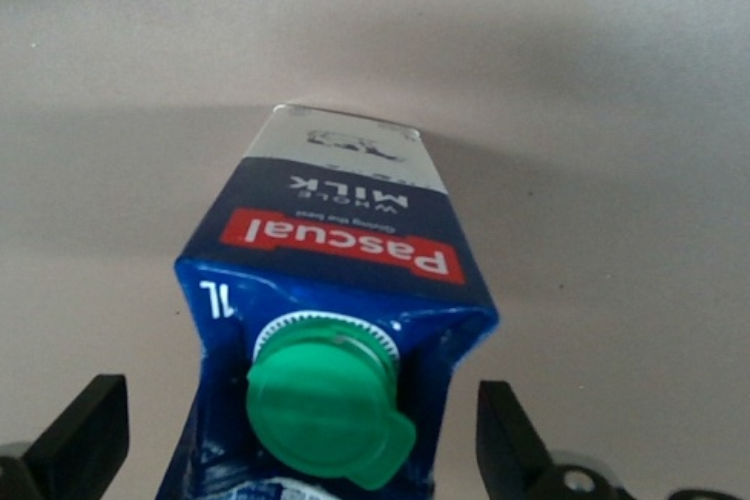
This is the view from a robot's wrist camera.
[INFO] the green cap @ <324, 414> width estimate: 3 cm
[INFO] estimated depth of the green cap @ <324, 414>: 12 cm
